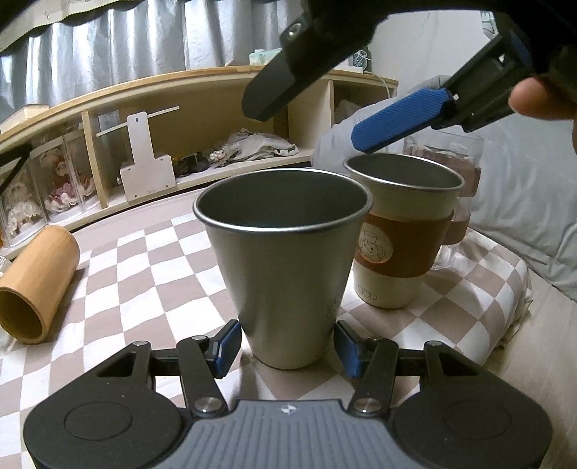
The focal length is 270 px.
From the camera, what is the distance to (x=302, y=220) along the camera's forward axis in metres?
0.16

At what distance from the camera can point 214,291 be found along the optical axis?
0.22m

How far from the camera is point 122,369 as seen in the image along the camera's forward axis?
0.08 meters

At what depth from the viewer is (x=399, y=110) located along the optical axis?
113 millimetres

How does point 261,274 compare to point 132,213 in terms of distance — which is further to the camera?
point 132,213

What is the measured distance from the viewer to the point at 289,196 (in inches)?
6.02

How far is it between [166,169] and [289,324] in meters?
0.59

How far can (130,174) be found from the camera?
0.52 m

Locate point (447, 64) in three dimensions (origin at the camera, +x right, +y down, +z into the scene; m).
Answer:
(0.559, -0.694, 0.619)

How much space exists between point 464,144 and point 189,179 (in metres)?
0.62

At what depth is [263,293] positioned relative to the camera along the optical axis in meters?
0.11

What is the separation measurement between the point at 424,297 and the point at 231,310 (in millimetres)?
157

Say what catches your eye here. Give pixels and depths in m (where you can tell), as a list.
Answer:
- plain steel cup [285,267]: 0.097 m
- brown sleeve [404,231]: 0.148 m
- checkered cloth [152,260]: 0.266 m
- bamboo tube [36,285]

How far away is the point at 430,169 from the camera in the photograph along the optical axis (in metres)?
0.18

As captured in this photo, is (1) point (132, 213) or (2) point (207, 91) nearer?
(1) point (132, 213)

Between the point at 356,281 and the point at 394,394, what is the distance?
3.72 inches

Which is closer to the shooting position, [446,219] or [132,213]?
[446,219]

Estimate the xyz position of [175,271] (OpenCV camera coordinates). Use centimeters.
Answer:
(-11.0, 0.8, 24.8)
